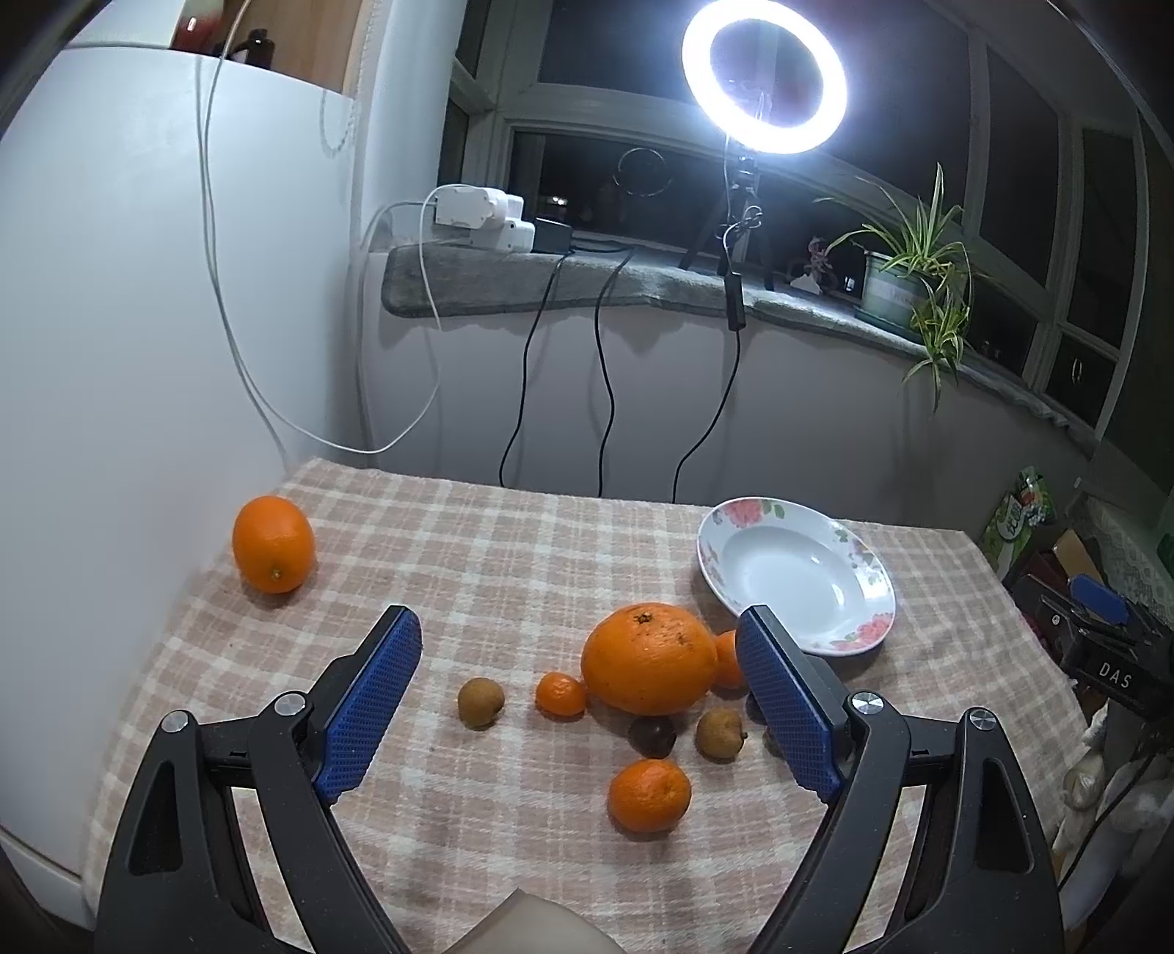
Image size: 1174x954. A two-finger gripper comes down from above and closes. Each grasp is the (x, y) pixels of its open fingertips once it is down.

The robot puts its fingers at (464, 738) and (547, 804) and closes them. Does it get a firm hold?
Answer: No

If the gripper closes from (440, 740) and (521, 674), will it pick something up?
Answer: Yes

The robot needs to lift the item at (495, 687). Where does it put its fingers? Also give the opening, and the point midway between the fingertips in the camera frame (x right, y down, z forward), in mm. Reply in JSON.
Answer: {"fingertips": [[456, 682], [508, 730]], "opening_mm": 43, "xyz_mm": [-54, 120, 224]}

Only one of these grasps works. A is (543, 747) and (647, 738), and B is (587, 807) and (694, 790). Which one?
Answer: B

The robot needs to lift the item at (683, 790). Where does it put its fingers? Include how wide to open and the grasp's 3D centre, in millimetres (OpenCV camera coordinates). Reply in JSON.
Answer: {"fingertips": [[598, 768], [690, 835]], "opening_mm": 60, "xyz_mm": [32, 156, 183]}

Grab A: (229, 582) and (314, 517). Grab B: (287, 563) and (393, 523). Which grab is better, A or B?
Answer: A

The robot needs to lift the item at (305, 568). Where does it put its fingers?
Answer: [[224, 569], [327, 529]]

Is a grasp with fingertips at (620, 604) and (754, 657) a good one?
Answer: No

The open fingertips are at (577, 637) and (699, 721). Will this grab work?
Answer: Yes

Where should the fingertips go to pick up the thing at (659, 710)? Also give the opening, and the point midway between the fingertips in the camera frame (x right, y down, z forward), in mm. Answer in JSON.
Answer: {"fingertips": [[575, 637], [722, 696]], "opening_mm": 90, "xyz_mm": [38, 99, 233]}

